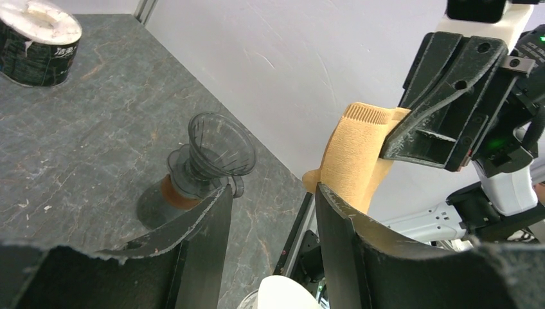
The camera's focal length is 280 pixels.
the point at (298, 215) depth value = 72.7 cm
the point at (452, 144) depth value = 21.8 cm
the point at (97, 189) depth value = 43.2 cm
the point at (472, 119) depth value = 21.5 cm
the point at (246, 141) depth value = 41.3 cm
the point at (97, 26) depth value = 64.4 cm
